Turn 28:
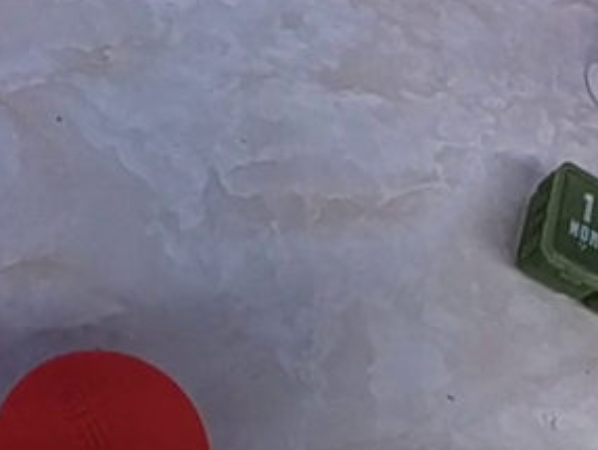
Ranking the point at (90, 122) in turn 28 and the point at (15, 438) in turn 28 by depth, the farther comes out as the point at (90, 122) in turn 28.
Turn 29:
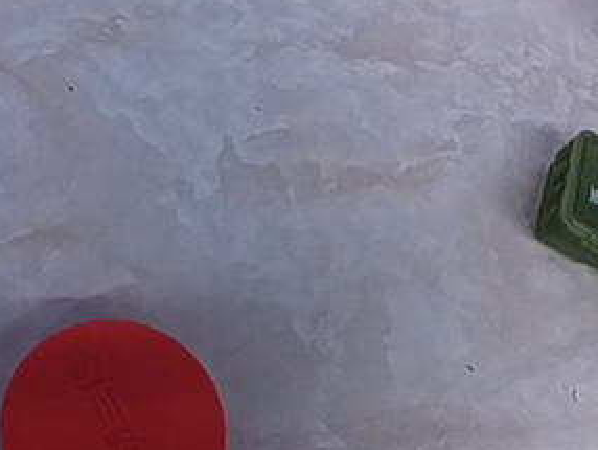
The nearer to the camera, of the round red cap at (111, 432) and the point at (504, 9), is the round red cap at (111, 432).
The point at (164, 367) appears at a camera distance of 16.5 centimeters.
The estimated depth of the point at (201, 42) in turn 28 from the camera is 24.5 centimeters.
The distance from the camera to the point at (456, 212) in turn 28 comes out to 24.5 centimeters.
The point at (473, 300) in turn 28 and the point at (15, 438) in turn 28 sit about 14.4 centimeters from each other.
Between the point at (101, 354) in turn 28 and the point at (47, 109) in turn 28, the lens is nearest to the point at (101, 354) in turn 28.
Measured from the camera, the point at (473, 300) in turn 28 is 23.1 centimeters away.
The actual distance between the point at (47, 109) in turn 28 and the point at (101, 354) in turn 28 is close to 8.6 centimeters.
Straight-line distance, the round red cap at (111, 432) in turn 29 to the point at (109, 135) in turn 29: 9.0 centimeters.
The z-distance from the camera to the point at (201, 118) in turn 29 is 22.0 centimeters.
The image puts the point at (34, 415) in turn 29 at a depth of 15.2 centimeters.
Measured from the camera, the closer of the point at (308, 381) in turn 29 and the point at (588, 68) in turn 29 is the point at (308, 381) in turn 29.
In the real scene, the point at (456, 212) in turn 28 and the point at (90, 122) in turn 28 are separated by 12.2 centimeters, point to point.
